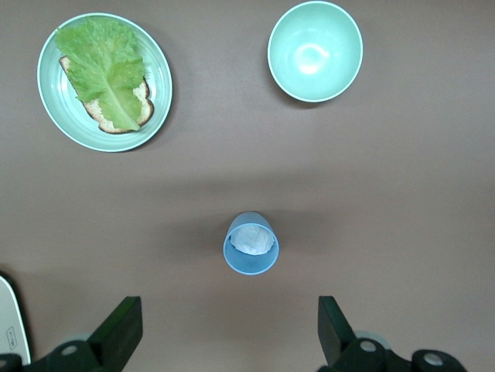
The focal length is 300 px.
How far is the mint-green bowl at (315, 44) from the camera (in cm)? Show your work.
Physical size ≈ 13.6 cm
Edge pixels: (267, 51), (362, 51)
Apparent size = 362 - 267 = 95 px
Distance from the camera = focal length * physical size / apparent size = 300 * 13.6 / 95 = 42.9 cm
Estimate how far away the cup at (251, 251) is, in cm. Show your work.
Physical size ≈ 10.2 cm
Edge pixels: (251, 211), (251, 274)
Apparent size = 274 - 211 = 63 px
Distance from the camera = focal length * physical size / apparent size = 300 * 10.2 / 63 = 48.6 cm
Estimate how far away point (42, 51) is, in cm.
44.5
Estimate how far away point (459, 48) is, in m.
0.478
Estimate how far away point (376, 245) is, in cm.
54.2
